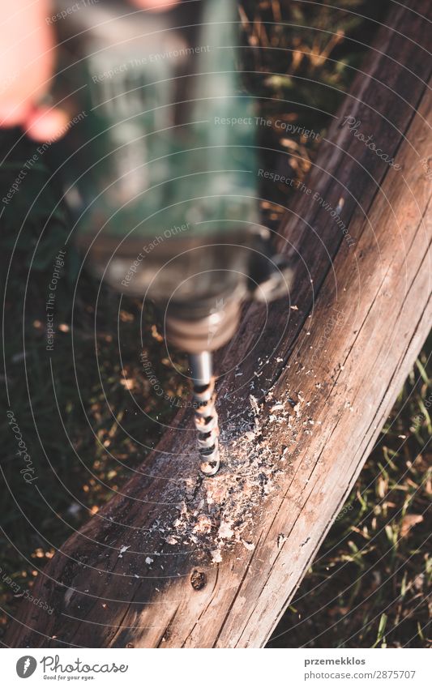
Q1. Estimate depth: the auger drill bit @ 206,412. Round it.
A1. 24 inches

